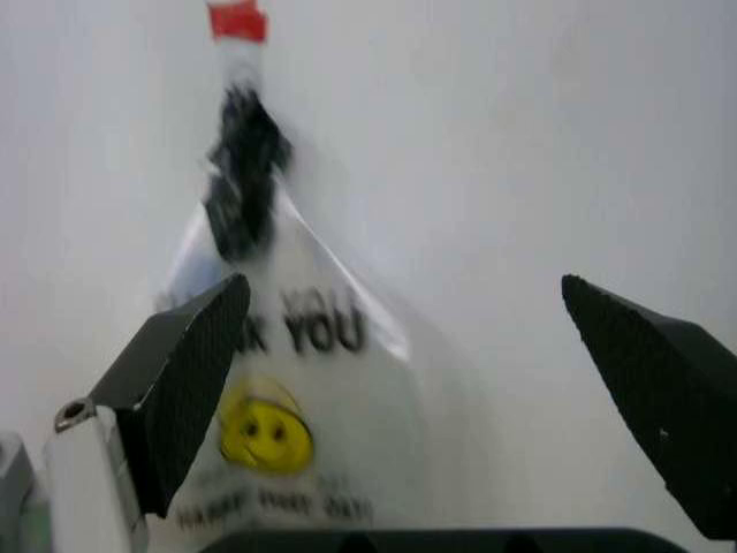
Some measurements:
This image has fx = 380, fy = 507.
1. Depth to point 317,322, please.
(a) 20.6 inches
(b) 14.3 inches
(b)
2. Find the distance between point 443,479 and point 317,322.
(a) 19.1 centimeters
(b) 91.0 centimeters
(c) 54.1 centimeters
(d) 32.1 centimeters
(a)
